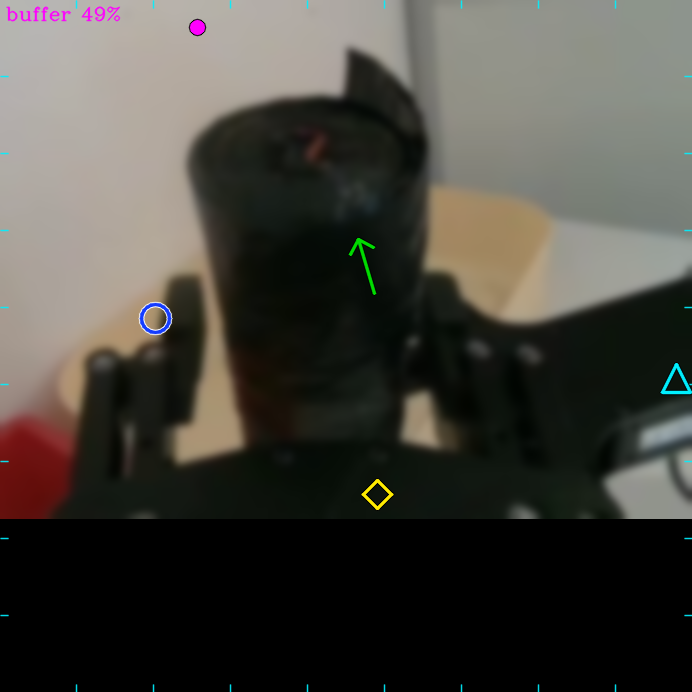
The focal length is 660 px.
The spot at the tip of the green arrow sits 0.127 metres from the camera.
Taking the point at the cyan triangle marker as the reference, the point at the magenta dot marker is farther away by 0.316 metres.
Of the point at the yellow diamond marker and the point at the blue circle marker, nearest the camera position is the point at the yellow diamond marker.
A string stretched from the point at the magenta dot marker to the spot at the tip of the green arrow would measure 0.433 metres.
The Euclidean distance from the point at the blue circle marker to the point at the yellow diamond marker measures 0.441 metres.
